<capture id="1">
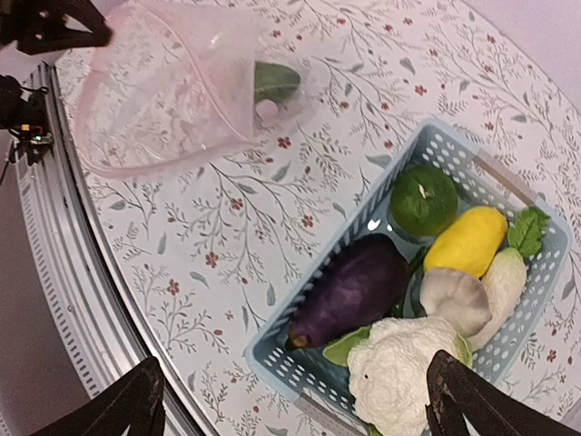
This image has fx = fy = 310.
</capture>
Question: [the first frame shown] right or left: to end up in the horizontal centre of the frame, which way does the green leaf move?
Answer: left

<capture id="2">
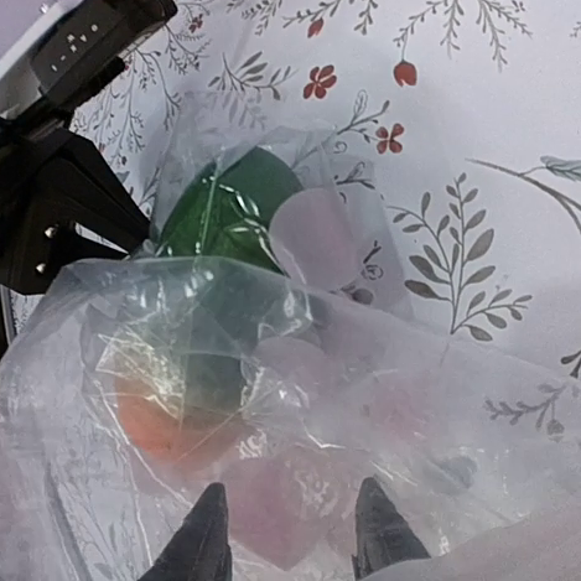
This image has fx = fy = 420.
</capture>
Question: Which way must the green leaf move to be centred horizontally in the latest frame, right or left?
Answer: left

